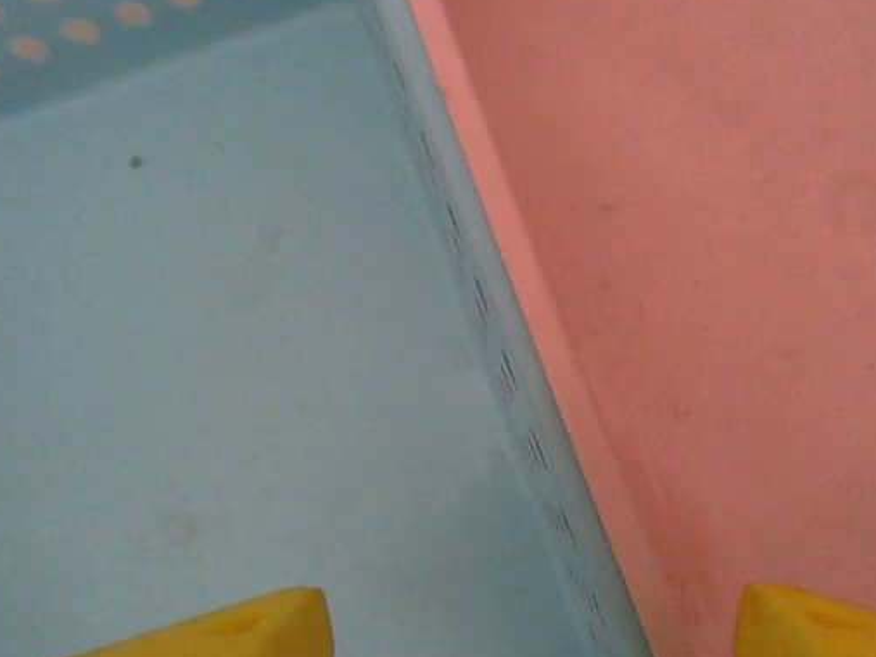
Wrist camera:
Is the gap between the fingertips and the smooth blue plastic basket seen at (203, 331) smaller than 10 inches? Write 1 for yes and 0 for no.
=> 1
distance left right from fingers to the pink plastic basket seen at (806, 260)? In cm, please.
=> Right 8.1 centimeters.
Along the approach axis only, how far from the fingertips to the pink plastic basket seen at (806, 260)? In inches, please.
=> Approx. 4.8 inches.
